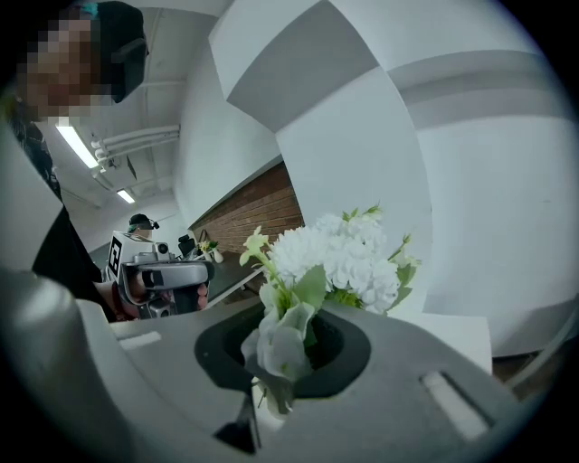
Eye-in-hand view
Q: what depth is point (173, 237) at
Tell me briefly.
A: Around 147.6 in.
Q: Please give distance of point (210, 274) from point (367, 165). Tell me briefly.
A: Straight line: 14.7 in.
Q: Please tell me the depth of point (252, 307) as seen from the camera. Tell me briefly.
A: 3.3 in.
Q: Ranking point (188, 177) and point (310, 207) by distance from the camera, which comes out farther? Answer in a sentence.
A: Point (188, 177) is more distant.
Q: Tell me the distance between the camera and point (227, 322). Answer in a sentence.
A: I'd estimate 2.5 in.
